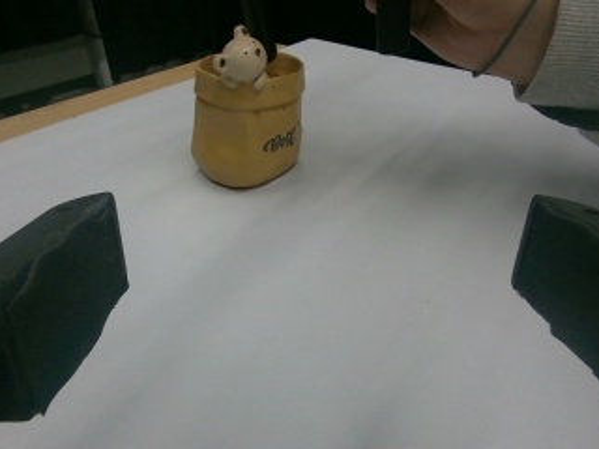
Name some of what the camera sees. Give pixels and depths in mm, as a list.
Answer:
- lettering (281, 141): 287 mm

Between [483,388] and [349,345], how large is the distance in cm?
6.1

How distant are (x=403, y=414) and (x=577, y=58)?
0.705 ft

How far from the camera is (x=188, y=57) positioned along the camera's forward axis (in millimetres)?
2264

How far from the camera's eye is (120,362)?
18.2cm

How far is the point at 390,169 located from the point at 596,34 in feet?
0.50

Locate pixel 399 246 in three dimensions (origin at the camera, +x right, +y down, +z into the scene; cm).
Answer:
(6.2, 1.3, 25.6)

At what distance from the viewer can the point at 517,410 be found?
0.17 meters

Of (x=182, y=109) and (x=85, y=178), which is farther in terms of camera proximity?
(x=182, y=109)

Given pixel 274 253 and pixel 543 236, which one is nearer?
pixel 543 236

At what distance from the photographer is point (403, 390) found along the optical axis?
178mm

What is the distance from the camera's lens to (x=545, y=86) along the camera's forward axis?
0.808 feet

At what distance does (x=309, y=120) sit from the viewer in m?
0.41

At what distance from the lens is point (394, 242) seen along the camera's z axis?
25.8 cm

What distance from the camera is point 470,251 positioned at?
0.835 feet

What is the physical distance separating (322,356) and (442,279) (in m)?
0.09

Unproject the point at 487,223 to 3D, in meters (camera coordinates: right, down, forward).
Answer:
(0.127, -0.001, 0.278)

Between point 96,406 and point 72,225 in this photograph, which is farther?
point 96,406
